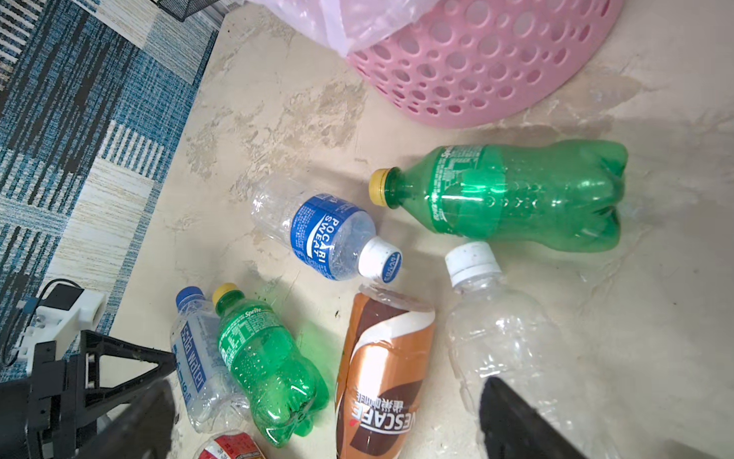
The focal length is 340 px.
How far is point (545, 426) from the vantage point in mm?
81

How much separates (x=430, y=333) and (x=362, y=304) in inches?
1.83

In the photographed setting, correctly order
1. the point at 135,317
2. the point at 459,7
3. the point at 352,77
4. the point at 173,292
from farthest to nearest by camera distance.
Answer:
the point at 135,317 → the point at 173,292 → the point at 352,77 → the point at 459,7

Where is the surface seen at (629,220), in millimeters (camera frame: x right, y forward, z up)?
(157, 226, 6)

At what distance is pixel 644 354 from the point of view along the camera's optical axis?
8.19 inches

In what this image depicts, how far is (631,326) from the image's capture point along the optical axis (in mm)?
213

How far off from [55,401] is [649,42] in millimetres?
472

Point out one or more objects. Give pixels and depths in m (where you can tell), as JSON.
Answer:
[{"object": "pink bin", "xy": [500, 59], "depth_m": 0.222}, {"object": "clear white-capped bottle", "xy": [495, 330]}]

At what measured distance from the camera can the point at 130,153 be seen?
0.59m

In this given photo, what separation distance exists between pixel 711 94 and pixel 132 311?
2.227 ft

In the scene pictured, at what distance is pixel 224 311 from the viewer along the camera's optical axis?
32.7 cm

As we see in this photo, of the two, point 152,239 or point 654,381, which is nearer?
point 654,381

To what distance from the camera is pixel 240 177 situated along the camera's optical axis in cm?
45.2

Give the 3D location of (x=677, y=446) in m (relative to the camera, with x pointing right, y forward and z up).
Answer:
(0.151, 0.194, -0.100)

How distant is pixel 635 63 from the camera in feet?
0.81

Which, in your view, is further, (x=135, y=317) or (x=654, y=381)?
(x=135, y=317)

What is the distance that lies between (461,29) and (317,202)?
6.15 inches

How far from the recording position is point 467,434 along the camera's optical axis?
239 mm
